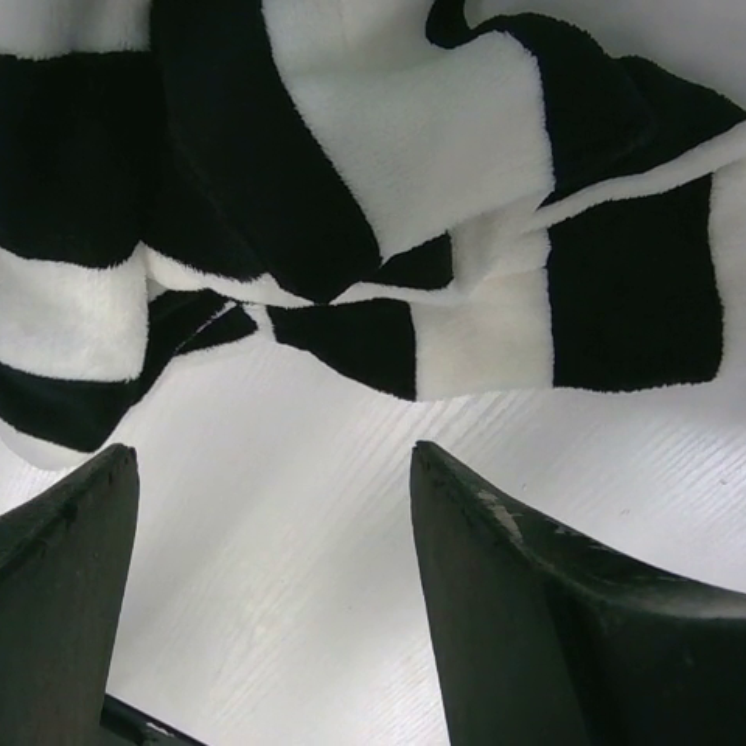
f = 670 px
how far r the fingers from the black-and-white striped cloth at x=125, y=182 83 mm
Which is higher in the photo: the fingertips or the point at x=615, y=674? the fingertips
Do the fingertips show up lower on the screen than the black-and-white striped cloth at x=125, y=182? yes
